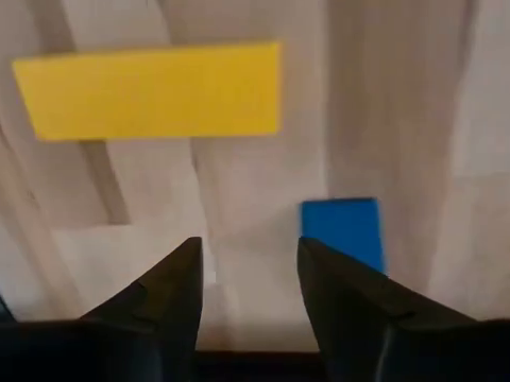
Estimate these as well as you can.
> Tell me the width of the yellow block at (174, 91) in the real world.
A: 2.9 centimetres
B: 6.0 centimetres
A
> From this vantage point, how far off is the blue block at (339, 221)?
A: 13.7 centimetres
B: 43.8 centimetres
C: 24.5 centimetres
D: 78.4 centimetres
A
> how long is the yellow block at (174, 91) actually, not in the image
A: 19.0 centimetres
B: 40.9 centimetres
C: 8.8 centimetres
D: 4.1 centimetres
C
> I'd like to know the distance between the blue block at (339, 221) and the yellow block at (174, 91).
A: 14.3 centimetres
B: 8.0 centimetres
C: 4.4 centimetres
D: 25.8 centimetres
B
